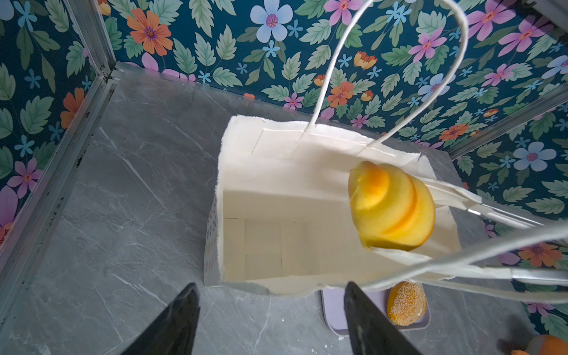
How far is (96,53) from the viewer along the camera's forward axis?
0.425 m

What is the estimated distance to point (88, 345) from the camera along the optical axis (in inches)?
9.76

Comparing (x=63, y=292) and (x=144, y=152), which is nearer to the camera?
(x=63, y=292)

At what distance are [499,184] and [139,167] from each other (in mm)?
1087

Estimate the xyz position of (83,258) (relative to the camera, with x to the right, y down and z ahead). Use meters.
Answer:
(-0.300, 0.113, 0.281)

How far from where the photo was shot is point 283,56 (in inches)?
19.39

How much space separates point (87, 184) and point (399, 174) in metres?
0.454

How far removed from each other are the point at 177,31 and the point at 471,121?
3.064 feet

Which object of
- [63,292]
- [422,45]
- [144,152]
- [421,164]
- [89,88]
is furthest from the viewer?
[422,45]

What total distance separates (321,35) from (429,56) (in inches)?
11.35

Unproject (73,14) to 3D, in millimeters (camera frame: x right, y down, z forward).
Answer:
(-402, -292, 363)

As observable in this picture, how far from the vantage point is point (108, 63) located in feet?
1.471

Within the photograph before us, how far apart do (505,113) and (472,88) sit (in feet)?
0.677

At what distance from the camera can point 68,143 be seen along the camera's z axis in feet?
1.201

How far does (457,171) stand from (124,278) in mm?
1117

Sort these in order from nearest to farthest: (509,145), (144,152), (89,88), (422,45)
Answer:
(144,152) < (89,88) < (422,45) < (509,145)

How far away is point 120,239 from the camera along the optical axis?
1.013 feet

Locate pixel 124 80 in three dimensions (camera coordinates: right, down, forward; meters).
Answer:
(-0.358, -0.204, 0.432)

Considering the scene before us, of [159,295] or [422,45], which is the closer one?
[159,295]

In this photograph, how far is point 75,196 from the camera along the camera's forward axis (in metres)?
0.308

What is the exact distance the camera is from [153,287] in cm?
30.0

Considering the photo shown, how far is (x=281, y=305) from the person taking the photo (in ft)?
1.182

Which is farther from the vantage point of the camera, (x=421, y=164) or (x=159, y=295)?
(x=159, y=295)
